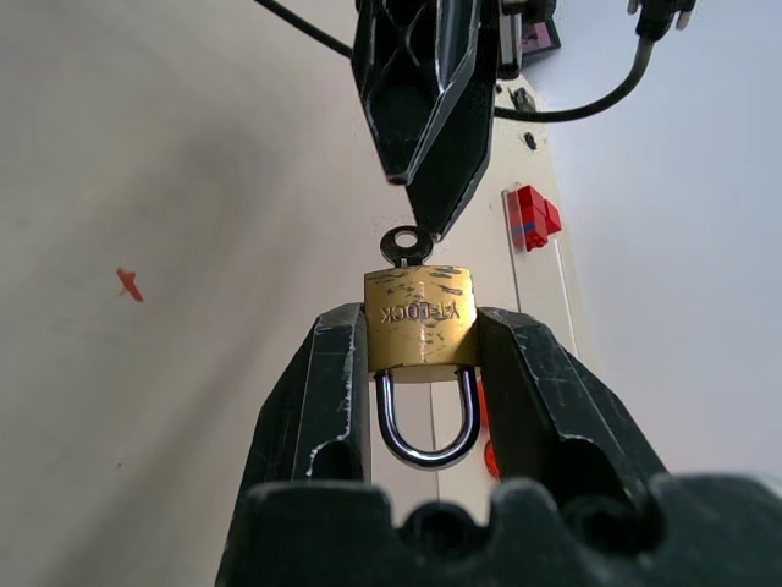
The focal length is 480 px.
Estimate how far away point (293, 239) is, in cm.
28.2
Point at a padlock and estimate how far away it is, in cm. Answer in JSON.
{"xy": [419, 306], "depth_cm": 10.1}
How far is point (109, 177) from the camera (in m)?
0.21
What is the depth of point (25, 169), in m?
0.18
